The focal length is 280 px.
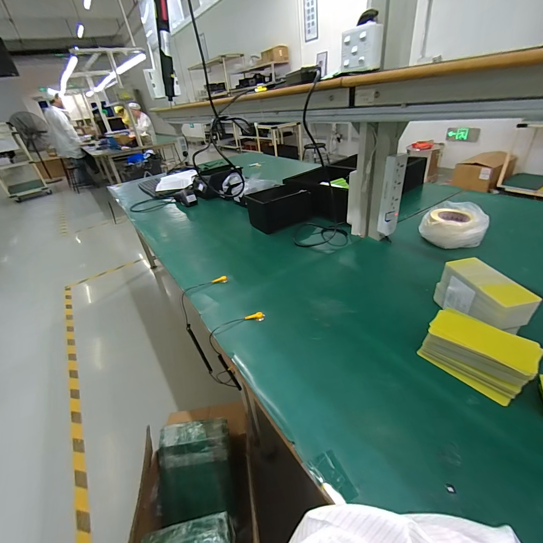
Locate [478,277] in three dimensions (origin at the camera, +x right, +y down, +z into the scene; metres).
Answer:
(0.376, 0.011, 0.501)

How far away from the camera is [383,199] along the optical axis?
0.777 m

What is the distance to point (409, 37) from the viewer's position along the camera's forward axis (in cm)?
57.9

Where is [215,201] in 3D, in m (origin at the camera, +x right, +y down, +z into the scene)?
(-0.293, -0.362, 1.436)

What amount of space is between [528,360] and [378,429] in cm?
23.7

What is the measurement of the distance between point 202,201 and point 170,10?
88.7 centimetres

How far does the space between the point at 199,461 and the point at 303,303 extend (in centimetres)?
63.4

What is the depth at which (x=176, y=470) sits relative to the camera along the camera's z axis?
86.0 cm

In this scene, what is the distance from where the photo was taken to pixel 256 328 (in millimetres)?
621

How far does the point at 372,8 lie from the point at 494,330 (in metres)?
0.698

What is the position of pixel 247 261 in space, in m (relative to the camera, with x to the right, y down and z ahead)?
(-0.072, -0.030, 0.839)

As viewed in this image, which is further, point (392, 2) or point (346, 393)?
point (392, 2)

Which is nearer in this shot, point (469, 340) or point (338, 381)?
point (469, 340)

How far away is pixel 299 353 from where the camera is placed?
562 millimetres

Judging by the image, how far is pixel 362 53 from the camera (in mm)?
626

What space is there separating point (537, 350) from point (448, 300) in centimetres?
17.3

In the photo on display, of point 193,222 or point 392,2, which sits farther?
point 193,222

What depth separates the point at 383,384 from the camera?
46.5 cm

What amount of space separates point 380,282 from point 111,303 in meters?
2.038

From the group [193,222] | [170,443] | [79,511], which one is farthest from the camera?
[193,222]

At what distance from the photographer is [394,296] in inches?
25.70

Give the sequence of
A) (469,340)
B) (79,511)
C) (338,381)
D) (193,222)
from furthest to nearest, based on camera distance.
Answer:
(193,222), (79,511), (338,381), (469,340)

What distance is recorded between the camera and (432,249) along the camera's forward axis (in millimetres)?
795
